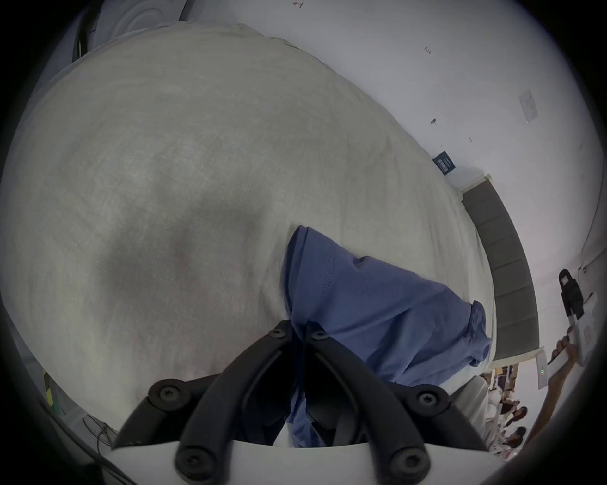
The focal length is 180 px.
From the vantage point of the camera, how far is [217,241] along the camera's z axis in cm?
11.2

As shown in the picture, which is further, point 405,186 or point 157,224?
point 405,186

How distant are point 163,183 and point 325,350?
0.15m

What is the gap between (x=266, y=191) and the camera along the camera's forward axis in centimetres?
14.4

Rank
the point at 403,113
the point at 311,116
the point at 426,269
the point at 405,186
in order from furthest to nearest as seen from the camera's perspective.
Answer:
the point at 403,113 → the point at 405,186 → the point at 426,269 → the point at 311,116

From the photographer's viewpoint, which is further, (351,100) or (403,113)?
(403,113)

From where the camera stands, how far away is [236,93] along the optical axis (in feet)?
0.56

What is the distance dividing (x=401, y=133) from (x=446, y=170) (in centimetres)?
69.8

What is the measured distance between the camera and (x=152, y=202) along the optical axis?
0.09 meters

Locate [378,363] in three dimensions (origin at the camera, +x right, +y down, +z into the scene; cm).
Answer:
(7.2, 11.7, 14.0)

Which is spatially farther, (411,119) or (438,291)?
(411,119)

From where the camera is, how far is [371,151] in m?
0.28

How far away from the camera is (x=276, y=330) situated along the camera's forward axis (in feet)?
0.30

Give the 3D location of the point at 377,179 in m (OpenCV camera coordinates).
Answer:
(0.116, -0.101, 0.255)

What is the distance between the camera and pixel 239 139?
14.8cm

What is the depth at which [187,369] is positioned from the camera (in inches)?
2.93

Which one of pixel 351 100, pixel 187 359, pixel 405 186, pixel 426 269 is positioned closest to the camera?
pixel 187 359

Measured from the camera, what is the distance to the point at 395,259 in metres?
0.21

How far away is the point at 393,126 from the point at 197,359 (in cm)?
82.8

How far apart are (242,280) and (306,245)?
0.05m

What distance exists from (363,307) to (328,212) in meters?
0.10

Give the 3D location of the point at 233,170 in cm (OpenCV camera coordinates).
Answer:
(-5.9, -6.2, 13.5)

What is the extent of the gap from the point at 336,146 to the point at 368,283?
190 millimetres
